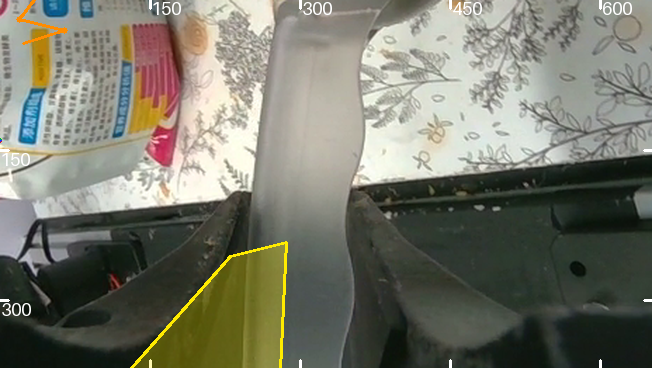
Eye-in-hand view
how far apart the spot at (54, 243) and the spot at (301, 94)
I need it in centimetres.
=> 68.6
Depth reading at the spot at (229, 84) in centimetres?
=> 39.1
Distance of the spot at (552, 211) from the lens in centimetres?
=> 25.2
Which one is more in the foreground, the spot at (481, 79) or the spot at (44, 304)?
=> spot at (481, 79)
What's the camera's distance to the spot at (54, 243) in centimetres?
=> 72.5
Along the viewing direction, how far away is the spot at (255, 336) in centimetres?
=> 11.8
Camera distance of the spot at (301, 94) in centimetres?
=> 12.7
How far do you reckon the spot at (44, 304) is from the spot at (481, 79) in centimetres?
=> 47.6
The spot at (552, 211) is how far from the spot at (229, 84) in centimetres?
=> 22.1
